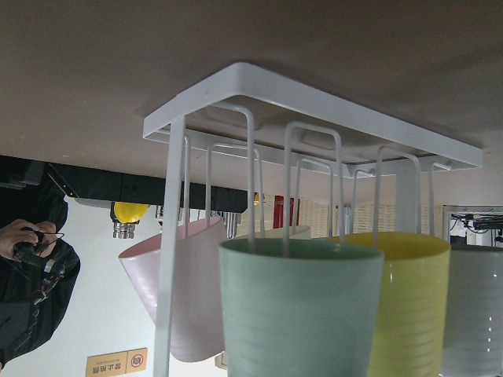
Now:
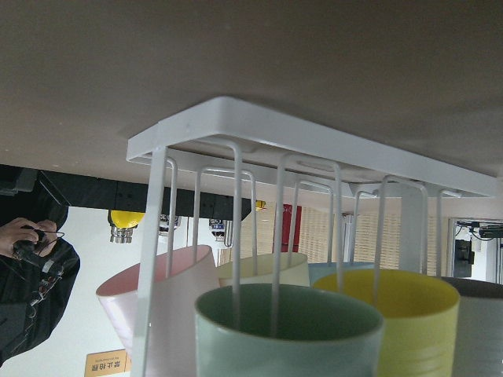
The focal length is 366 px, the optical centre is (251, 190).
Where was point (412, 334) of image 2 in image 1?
[408, 275]
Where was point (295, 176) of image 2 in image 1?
[296, 155]
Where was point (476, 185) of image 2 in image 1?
[464, 154]
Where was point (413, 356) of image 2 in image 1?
[409, 296]
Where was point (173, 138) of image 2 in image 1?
[192, 106]
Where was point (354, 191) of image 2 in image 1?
[352, 170]
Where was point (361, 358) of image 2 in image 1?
[365, 278]
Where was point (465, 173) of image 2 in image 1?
[453, 143]
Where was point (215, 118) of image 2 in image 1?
[233, 81]
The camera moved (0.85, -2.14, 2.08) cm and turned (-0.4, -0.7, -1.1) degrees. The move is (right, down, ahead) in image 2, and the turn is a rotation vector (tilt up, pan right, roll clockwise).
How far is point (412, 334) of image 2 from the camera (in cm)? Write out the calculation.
In image 1: (408, 275)
Lens distortion: small
With the camera's turn undone = (408, 275) rotated by (0.4, 0.7, 1.1) degrees = (411, 276)
Shift in y = 276 − 334 = -58 px
Pixels from centre = 276 − 190 = 86 px
Depth = (focal length × move down − pixels from centre × move ahead) ÷ shift = (366 × (-2.14) − 86 × 2.08) ÷ (-58) = (-783.24 − 178.88) ÷ (-58) = -962.12 ÷ (-58) = 16.6 cm
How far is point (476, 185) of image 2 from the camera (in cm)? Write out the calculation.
In image 1: (464, 154)
Lens distortion: small
With the camera's turn undone = (464, 154) rotated by (0.4, 0.7, 1.1) degrees = (471, 155)
Shift in y = 155 − 185 = -30 px
Pixels from centre = 155 − 190 = -35 px
Depth = (focal length × move down − pixels from centre × move ahead) ÷ shift = (366 × (-2.14) − (-35) × 2.08) ÷ (-30) = (-783.24 − (-72.8)) ÷ (-30) = -710.44 ÷ (-30) = 23.7 cm
